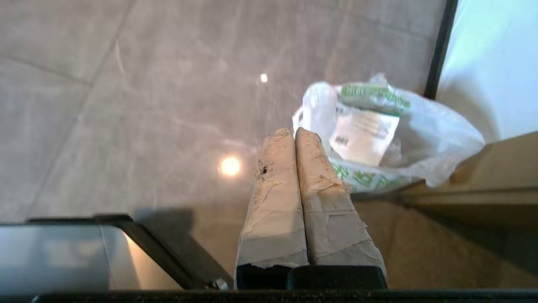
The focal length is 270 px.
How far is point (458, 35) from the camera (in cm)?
63.1
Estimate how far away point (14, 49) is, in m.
0.71
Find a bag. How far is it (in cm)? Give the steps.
Location: (438, 139)
Edges: (302, 102), (450, 175)
Size in pixels = √((450 − 302)² + (175 − 102)²) = 165 px
Actual size ≈ 27.3 cm
Depth = focal length × actual size / size in pixels = 270 × 27.3 / 165 = 44.7 cm
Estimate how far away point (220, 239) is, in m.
0.61
